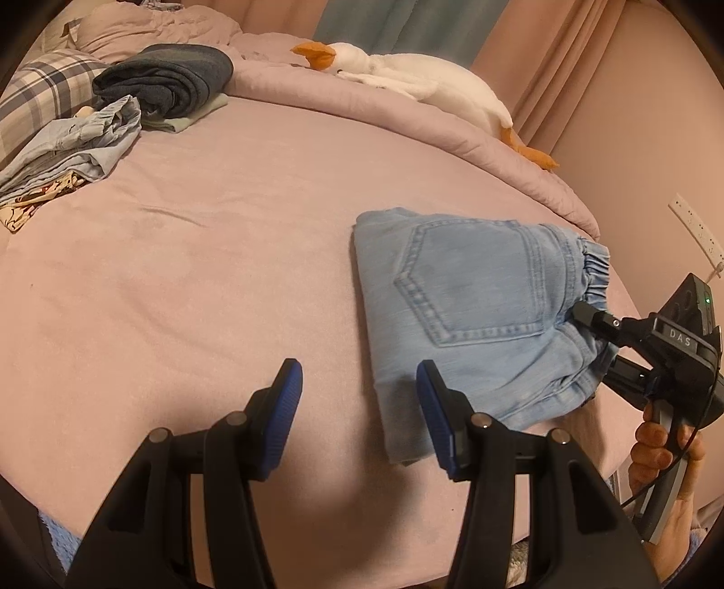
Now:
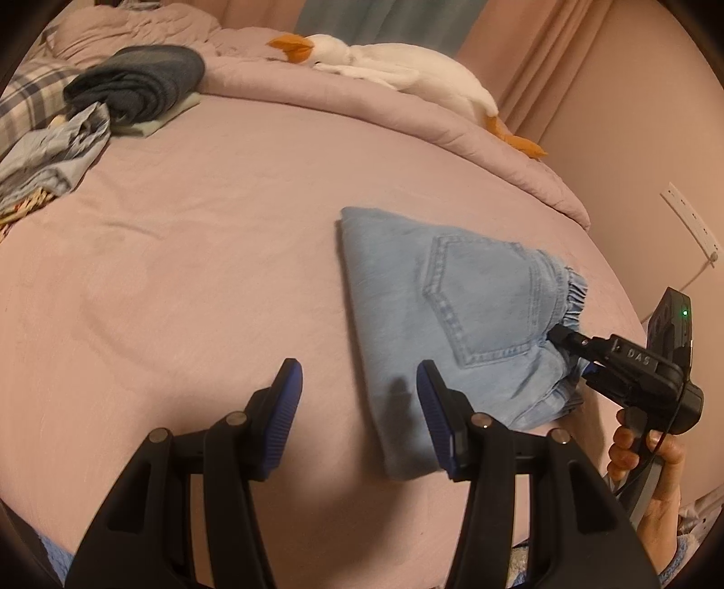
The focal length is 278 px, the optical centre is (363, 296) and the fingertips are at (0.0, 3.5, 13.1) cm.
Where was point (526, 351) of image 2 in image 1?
[536, 333]
